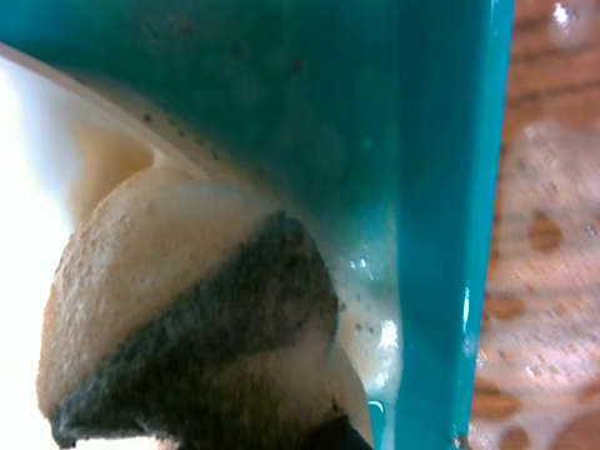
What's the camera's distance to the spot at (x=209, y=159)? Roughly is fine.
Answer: 9 centimeters
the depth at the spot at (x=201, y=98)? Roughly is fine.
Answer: 8 centimeters
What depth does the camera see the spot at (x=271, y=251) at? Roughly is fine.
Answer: 7 centimeters
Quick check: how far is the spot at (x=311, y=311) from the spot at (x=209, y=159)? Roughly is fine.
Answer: 4 centimeters
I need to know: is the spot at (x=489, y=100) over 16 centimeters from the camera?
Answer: no
